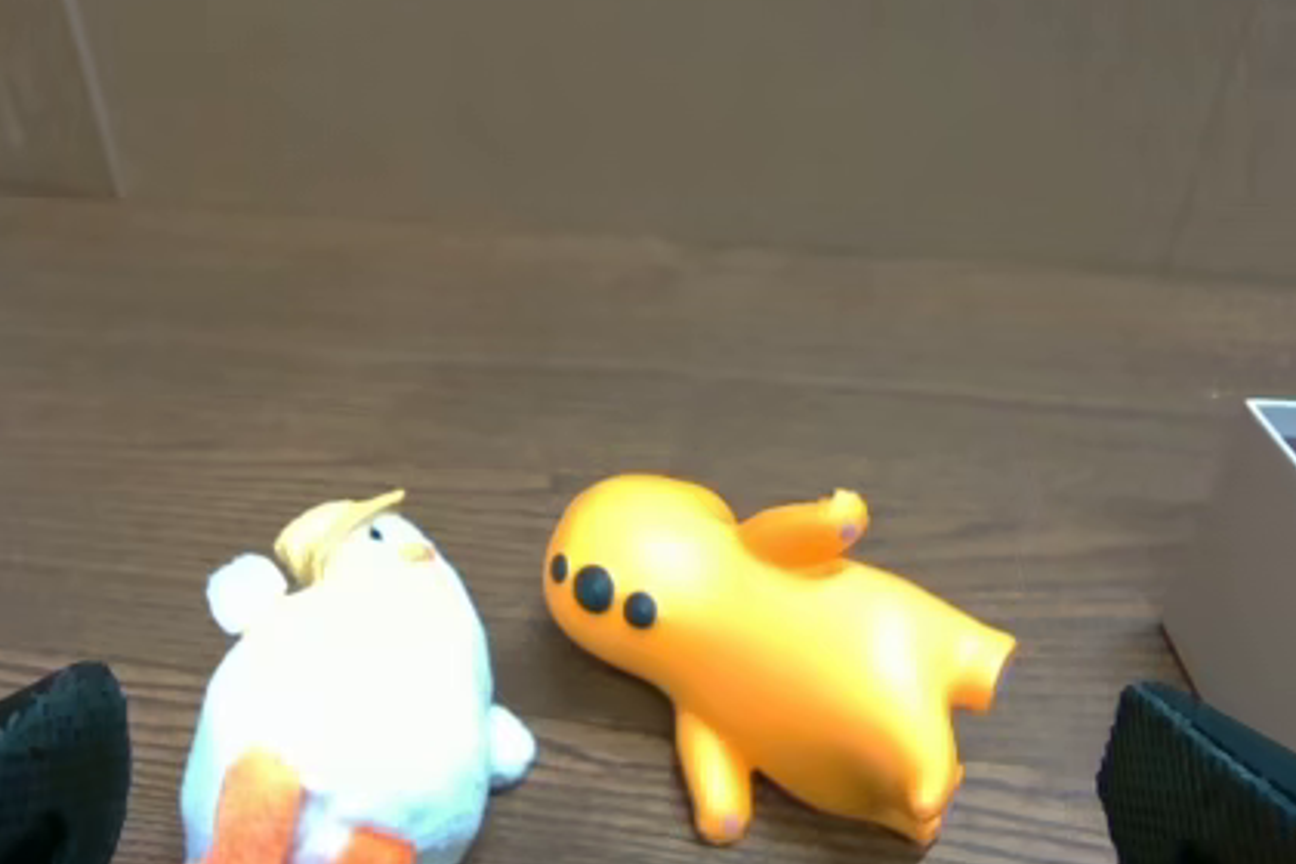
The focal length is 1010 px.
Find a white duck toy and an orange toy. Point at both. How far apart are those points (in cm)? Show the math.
White duck toy: pixel (350, 686), depth ≈ 23.4 cm
Orange toy: pixel (810, 655), depth ≈ 26.0 cm
Offset in the image plane ≈ 11.2 cm
Depth offset = 26.0 - 23.4 = 2.6 cm
Distance = √(offset in the image plane² + depth offset²) = √(11.2² + 2.6²) = 11.5 cm
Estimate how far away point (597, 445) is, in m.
0.434
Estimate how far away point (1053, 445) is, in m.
0.438
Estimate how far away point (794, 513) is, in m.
0.271
